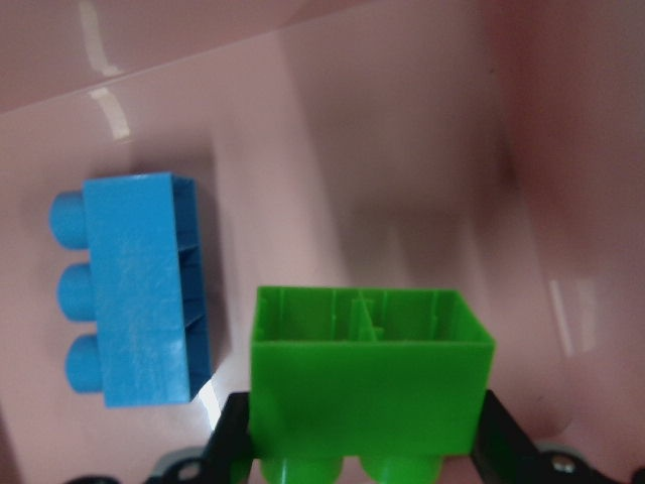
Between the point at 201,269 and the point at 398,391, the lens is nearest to the point at 398,391.
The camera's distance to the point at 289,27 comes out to 21.5 centimeters.
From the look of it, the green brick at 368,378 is 12.7 centimeters from the camera.
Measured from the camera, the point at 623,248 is 15.7 centimeters away.
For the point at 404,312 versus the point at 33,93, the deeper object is the point at 33,93.
